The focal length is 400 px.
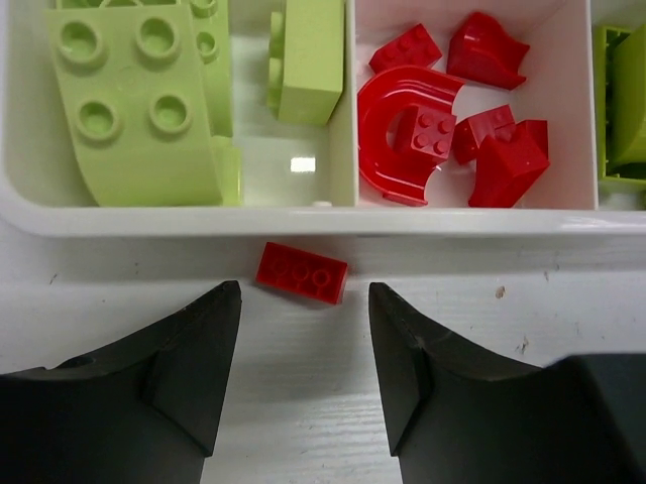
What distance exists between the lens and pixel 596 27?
16.0cm

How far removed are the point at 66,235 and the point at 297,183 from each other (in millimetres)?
86

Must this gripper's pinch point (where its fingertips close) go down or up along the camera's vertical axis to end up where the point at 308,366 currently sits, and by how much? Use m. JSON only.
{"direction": "down", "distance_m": 0.031}

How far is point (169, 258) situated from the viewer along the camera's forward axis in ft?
0.490

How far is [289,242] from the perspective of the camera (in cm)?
15.6

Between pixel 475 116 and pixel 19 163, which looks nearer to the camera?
pixel 19 163

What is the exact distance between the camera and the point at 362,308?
162 millimetres

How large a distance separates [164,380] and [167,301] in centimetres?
7.8

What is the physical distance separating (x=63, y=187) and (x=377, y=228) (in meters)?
0.080

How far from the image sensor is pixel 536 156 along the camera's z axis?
0.139 m

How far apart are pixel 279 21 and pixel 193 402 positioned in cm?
11.6

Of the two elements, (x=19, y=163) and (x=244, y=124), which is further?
(x=244, y=124)

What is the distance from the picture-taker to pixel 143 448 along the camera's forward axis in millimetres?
69

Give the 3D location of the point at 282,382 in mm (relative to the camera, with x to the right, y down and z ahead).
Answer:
(-17, 53, 155)

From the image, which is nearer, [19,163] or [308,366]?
[19,163]

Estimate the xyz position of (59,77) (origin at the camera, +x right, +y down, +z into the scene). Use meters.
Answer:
(-0.059, -0.038, 0.087)

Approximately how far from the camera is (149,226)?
0.296 feet

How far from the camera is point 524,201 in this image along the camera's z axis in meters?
0.167

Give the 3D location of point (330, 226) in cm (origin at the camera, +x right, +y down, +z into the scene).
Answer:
(0.1, -0.5, 9.7)

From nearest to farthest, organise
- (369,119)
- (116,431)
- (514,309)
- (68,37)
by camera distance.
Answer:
(116,431), (68,37), (369,119), (514,309)

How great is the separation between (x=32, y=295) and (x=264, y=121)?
10.6cm

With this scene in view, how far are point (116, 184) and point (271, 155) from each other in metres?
0.068

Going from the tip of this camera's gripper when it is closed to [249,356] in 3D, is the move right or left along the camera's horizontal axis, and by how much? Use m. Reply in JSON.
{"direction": "left", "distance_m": 0.023}

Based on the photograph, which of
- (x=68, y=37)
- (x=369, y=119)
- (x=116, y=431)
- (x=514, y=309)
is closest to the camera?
(x=116, y=431)

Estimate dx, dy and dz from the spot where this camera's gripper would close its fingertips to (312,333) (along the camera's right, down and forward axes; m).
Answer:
(0.001, 0.018, 0.009)

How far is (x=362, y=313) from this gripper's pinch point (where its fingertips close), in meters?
0.027

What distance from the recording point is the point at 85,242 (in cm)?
14.4
